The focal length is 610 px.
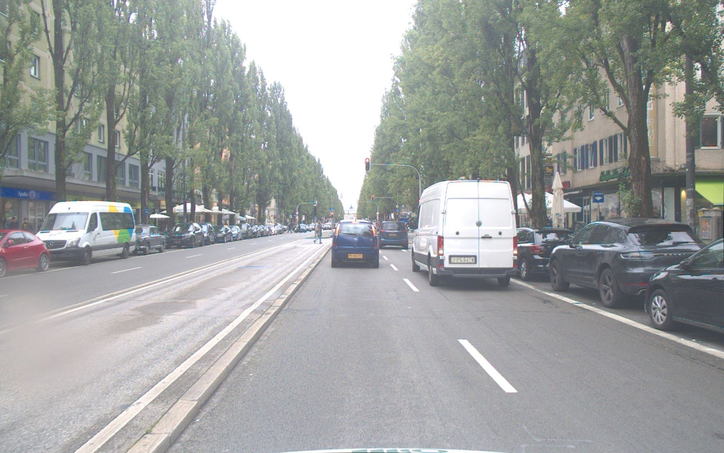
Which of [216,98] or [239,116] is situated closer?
[216,98]

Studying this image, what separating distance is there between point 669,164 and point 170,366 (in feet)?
103

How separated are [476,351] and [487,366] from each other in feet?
2.64

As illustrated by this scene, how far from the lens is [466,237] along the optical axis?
1429 centimetres

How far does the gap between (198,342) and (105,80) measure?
105 ft

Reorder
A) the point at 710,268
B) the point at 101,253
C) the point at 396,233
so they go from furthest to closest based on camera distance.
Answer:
the point at 396,233 > the point at 101,253 > the point at 710,268

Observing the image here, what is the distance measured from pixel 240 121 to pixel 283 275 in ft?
207

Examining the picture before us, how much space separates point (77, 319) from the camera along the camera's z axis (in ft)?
29.9

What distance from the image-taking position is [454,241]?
14.3m

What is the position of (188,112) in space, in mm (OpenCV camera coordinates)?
(-16487, -9640, 55921)

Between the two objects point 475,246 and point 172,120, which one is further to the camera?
point 172,120

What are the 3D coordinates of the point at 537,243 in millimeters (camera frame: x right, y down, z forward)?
(4611, 530, 16576)

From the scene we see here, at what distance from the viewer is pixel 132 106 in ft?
163

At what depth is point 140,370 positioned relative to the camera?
19.5ft

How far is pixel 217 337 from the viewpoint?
7.57 metres

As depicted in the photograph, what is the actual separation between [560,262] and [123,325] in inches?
384

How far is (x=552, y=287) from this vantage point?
15.1 m

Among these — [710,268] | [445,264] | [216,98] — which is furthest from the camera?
[216,98]

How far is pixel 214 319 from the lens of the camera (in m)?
8.89

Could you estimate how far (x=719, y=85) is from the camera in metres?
15.1

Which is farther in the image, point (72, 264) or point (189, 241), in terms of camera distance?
point (189, 241)

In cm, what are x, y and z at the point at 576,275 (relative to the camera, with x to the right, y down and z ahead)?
(453, 109, 1320)

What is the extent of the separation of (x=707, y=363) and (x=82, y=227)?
78.3 ft
